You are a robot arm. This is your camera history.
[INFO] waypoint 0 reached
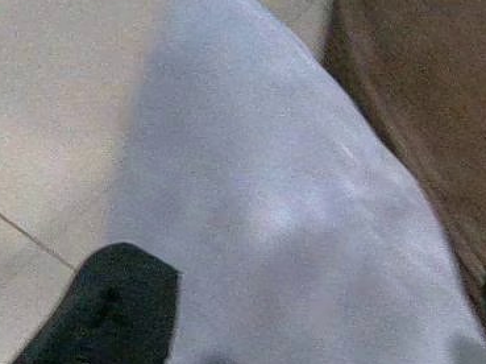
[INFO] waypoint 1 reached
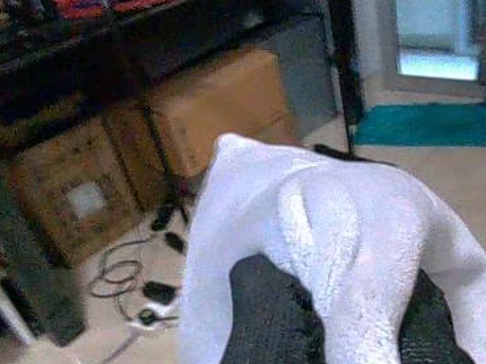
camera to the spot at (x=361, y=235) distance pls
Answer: 7.0 cm
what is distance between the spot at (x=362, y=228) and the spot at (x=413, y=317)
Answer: 1.3 cm
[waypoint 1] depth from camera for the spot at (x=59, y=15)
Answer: 139.8 cm
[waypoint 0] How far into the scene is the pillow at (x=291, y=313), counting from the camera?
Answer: 16.4 cm
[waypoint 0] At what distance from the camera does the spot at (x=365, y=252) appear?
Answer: 16.3 cm
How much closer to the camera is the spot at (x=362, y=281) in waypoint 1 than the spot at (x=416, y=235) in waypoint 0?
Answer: 10.9 cm
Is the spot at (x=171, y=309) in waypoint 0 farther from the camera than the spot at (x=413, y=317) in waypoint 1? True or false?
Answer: true
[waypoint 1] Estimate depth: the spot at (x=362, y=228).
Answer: 7.1 cm
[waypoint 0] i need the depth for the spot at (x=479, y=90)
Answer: 20.5 cm
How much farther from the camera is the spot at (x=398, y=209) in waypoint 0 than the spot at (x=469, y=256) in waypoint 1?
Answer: 7.3 cm
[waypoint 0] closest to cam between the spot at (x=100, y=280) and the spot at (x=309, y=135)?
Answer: the spot at (x=100, y=280)
